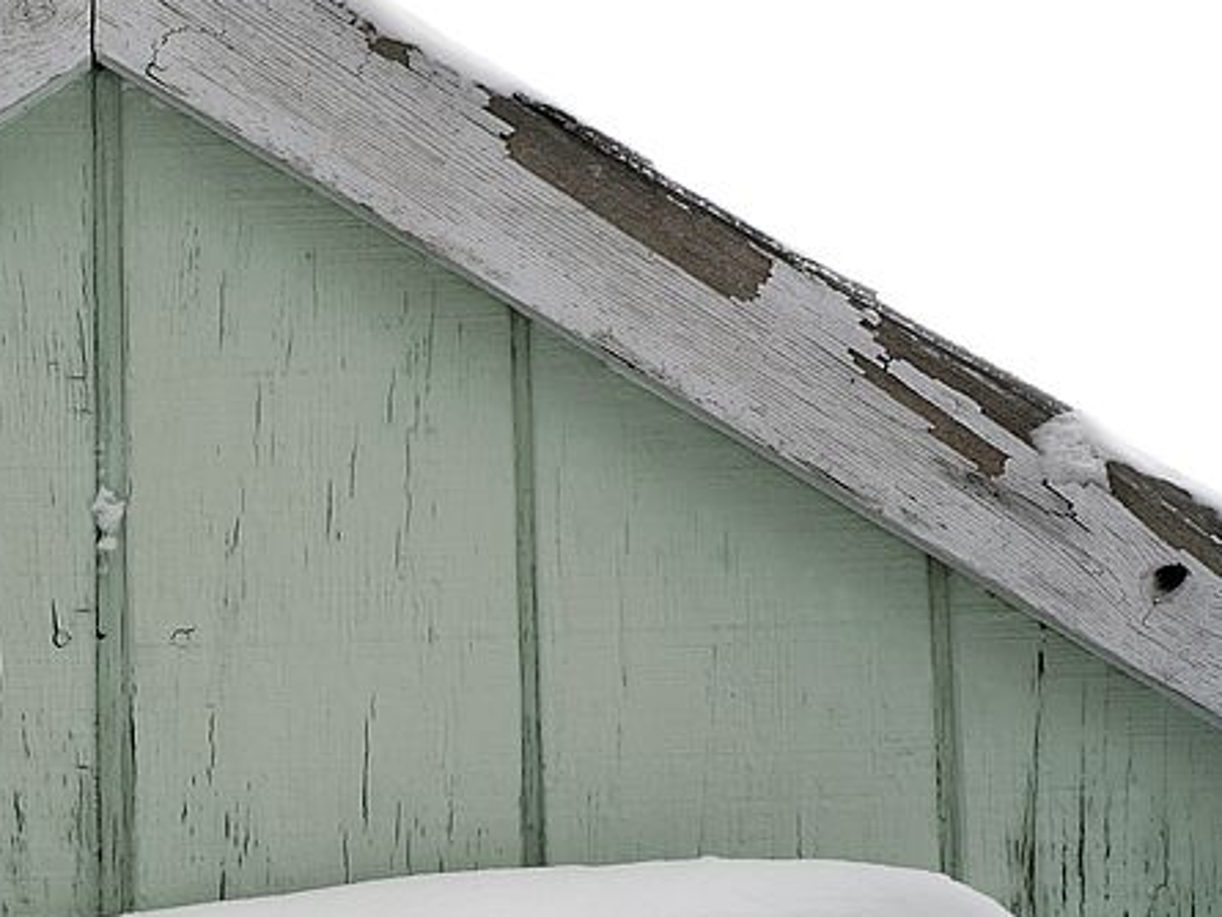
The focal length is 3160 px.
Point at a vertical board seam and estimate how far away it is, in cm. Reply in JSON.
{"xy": [122, 490], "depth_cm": 154.6}
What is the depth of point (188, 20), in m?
1.52
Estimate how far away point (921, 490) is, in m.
1.54
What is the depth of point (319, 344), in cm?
155.9
